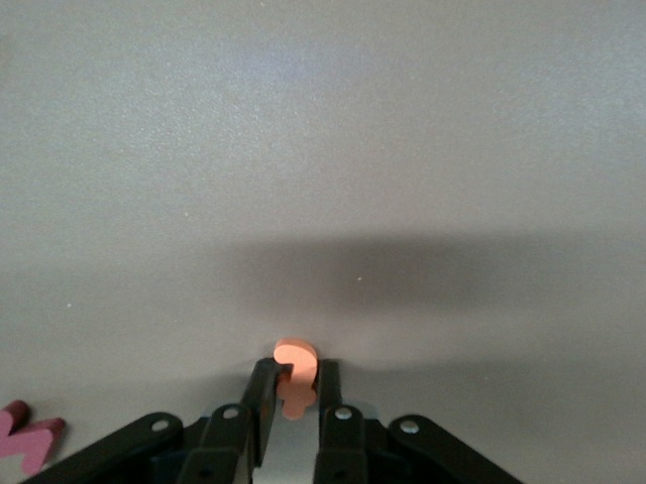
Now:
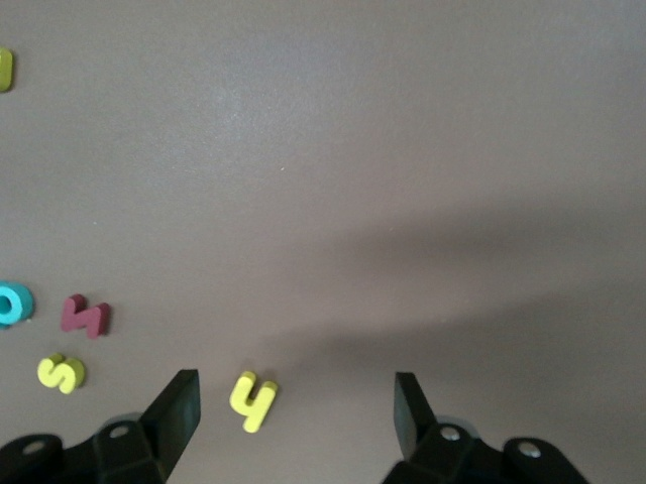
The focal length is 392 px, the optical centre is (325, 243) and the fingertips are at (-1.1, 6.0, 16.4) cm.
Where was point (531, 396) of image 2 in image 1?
out of view
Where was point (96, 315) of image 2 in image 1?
[44, 440]
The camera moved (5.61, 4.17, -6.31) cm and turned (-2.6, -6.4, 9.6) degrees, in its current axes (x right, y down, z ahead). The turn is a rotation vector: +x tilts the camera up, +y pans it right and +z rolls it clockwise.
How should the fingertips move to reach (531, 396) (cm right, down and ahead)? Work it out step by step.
In image 1: out of view, so can't triangulate
Depth by eye ≈ 22.6 cm
Right of the camera ≈ 12.0 cm
Down from the camera ≈ 9.0 cm
From the fingertips = (right, down, depth) - fingertips = (12.0, 9.0, 22.6) - (-1.1, 6.0, 16.4) = (13.1, 3.0, 6.2) cm
Between the fingers? no
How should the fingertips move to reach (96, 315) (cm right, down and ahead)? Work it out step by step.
In image 1: (44, 440)
Lens distortion: small
Without the rotation = (44, 440) rotated by (2.6, 6.4, -9.6) degrees = (142, 443)
Shift in y = 443 - 315 = 128 px
Pixels from centre = 443 - 243 = 200 px
Depth = (focal length * move down - pixels from centre * move ahead) / shift = (392 * 4.17 - 200 * (-6.31)) / 128 = (1634.64 - (-1262)) / 128 = 2896.64 / 128 = 22.6 cm
Right of the camera ≈ -13.4 cm
Down from the camera ≈ 4.2 cm
From the fingertips = (right, down, depth) - fingertips = (-13.4, 4.2, 22.6) - (-1.1, 6.0, 16.4) = (-12.3, -1.8, 6.2) cm
Between the fingers? no
